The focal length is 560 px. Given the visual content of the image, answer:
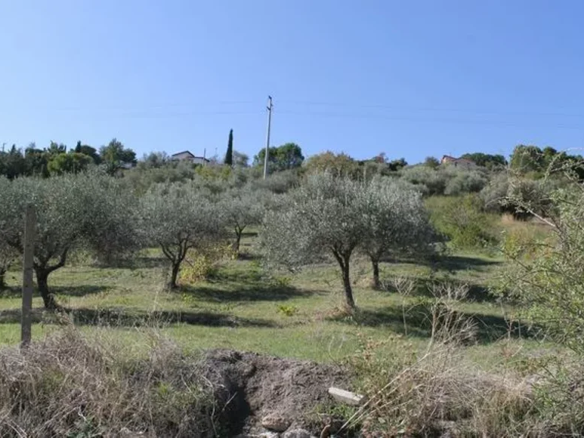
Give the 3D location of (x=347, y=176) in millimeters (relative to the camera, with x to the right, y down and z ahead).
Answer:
(1830, -1416, 18418)

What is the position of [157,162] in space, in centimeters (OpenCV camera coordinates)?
(-1720, -720, 7104)

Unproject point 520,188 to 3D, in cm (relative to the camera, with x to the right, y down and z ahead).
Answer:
(217, -29, 526)

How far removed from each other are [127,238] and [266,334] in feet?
21.3

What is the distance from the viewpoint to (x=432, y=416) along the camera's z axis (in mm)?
5013

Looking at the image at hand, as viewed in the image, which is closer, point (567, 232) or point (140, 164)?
point (567, 232)

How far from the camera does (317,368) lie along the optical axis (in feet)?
19.3

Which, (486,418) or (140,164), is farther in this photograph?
(140,164)

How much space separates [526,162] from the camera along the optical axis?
582cm

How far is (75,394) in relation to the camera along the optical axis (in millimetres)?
5023

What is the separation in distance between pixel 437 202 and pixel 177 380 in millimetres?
36241

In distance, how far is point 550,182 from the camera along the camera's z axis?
216 inches

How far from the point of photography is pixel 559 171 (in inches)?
202

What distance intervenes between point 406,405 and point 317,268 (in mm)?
19613

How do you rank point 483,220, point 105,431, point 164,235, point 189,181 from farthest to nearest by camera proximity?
point 189,181, point 483,220, point 164,235, point 105,431

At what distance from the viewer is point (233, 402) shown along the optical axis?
5525mm

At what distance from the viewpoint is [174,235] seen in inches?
828

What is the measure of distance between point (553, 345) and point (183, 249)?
18044mm

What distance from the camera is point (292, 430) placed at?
507cm

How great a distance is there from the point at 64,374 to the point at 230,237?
67.9 ft

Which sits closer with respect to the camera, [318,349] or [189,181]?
[318,349]

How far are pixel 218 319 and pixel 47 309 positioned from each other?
4.57 metres

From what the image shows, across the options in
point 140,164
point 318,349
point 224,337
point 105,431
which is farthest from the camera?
point 140,164
